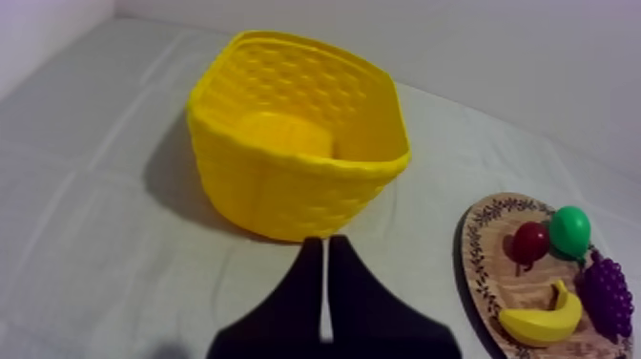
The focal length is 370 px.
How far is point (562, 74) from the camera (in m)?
0.681
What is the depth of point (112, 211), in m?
0.324
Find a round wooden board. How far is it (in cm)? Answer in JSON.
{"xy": [495, 217], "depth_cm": 46.4}
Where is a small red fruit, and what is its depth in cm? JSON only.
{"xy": [530, 243], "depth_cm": 40.2}
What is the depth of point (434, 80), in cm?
72.4
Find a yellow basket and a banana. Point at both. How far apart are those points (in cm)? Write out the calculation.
Yellow basket: pixel (297, 127), depth ≈ 49.0 cm
Banana: pixel (537, 327), depth ≈ 30.1 cm
Difference across the image ≈ 33.0 cm
Depth difference = 49.0 - 30.1 = 18.9 cm
Distance = sqrt(difference across the image^2 + depth difference^2) = sqrt(33.0^2 + 18.9^2) = 38.0 cm
